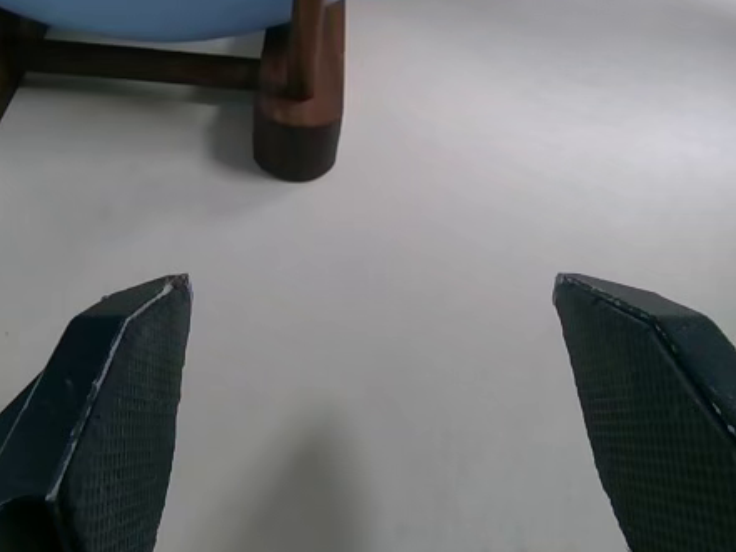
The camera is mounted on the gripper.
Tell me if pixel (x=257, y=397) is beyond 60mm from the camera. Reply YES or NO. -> YES
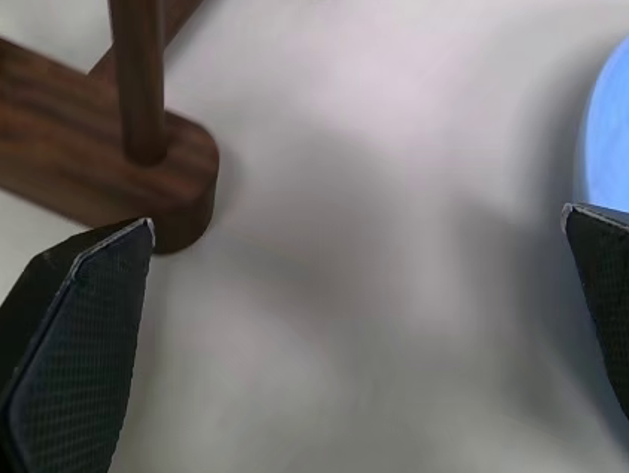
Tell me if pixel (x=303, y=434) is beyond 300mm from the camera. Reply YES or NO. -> NO
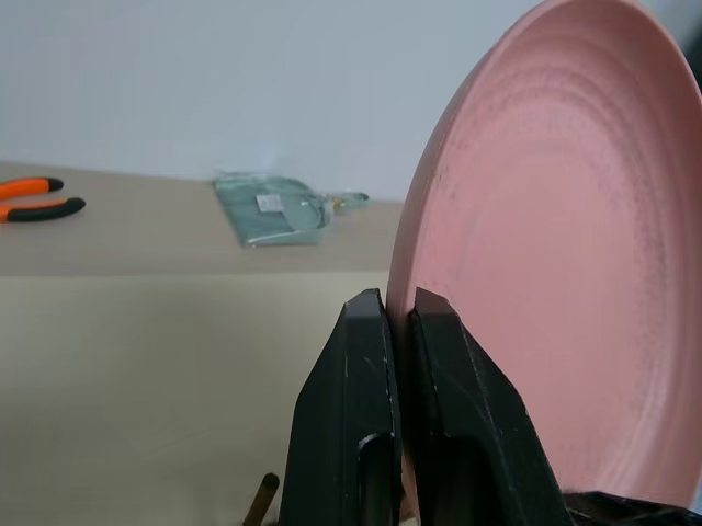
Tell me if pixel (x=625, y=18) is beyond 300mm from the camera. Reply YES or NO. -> NO
